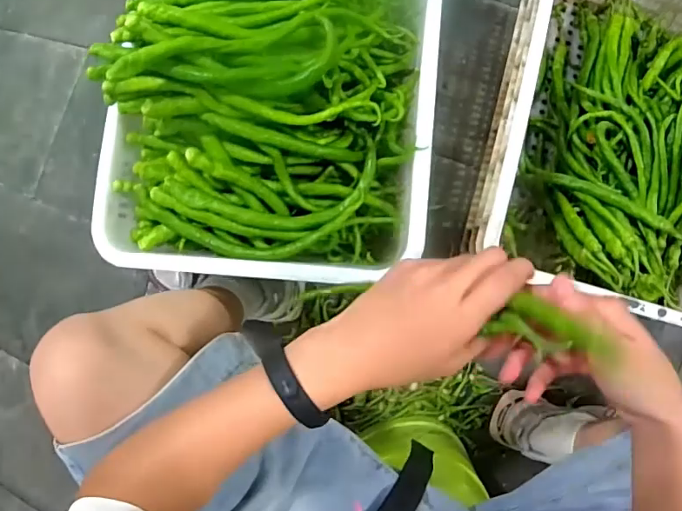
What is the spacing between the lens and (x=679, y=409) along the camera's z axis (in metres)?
0.275

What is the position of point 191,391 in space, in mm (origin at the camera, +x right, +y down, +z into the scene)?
(-117, 103, 392)

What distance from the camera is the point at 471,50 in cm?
82.1

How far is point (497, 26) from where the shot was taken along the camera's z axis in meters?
0.821

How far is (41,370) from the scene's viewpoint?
0.374 m

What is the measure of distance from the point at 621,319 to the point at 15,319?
3.460 feet

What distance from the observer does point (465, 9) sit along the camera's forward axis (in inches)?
32.47

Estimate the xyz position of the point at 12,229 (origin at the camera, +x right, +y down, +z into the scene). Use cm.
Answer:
(-65.5, -5.5, 91.4)

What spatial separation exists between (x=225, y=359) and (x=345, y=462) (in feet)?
0.499

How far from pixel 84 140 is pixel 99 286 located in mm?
269

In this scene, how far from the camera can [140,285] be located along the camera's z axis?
88.0cm

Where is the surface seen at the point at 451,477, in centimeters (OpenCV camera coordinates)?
(13.5, 28.1, 62.3)

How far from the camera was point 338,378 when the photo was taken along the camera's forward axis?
0.326 metres

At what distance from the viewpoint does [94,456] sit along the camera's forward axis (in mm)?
373

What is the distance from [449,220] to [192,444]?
577 mm

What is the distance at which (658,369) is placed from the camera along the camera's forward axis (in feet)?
0.901
